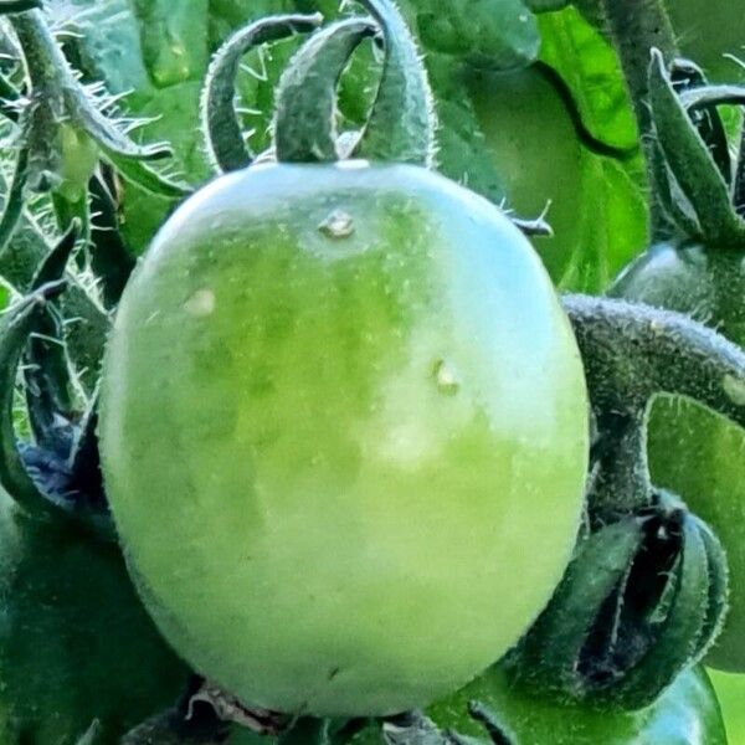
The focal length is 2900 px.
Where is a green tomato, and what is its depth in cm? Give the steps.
Location: (343, 436)
Edge pixels: (328, 168), (358, 712)
Span in the image = sqrt((358 - 328)^2 + (712 - 168)^2) = 545 px
Physical span ≈ 3.1 cm
Distance from the camera = focal length * physical span / span in the image = 2900 * 3.1 / 545 = 16.5 cm
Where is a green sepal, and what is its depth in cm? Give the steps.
Location: (669, 631)
Edge pixels: (637, 708), (697, 527)
Span in the image = sqrt((697 - 637)^2 + (708 - 527)^2) = 191 px
Physical span ≈ 1.3 cm
Distance from the camera = focal length * physical span / span in the image = 2900 * 1.3 / 191 = 19.7 cm
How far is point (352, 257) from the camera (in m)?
0.167
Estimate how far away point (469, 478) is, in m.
0.165
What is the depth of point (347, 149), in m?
0.177
